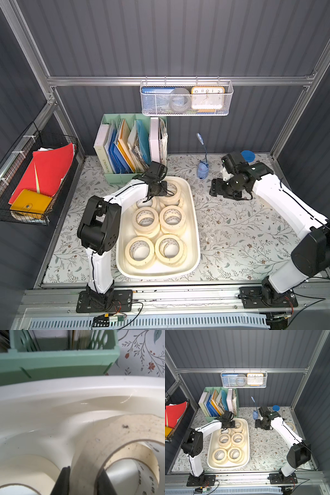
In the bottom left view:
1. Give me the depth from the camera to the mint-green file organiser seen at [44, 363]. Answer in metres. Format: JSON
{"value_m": 0.088}
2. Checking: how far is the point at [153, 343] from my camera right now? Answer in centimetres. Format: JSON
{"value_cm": 19.6}
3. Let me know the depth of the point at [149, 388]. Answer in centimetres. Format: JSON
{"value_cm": 8.8}
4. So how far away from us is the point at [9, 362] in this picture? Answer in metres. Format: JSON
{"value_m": 0.081}
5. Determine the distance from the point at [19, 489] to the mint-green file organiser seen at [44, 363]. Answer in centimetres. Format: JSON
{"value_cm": 15.9}
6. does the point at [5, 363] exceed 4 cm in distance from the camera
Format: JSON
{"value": true}
